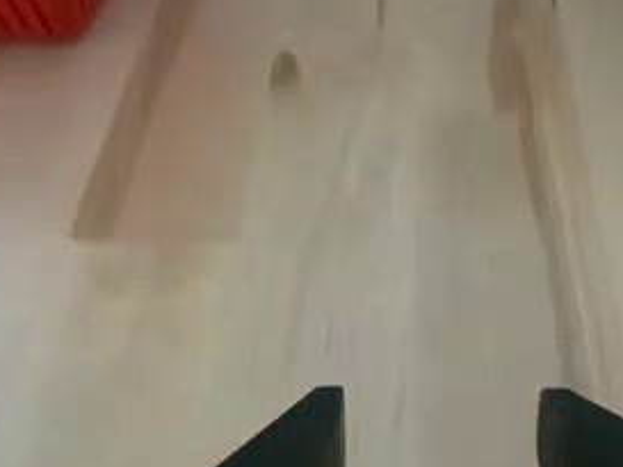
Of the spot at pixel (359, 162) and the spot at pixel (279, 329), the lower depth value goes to the spot at pixel (279, 329).
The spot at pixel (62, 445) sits 15.6 cm from the camera.
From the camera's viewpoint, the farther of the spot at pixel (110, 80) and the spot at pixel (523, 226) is the spot at pixel (110, 80).
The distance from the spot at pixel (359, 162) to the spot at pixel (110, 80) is 8.9 cm.
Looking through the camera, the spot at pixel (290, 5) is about 25.6 cm away.
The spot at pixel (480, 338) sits 15.9 cm from the camera.
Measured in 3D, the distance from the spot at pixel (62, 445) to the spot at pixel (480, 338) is 9.1 cm.
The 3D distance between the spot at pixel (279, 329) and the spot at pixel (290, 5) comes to 13.1 cm.
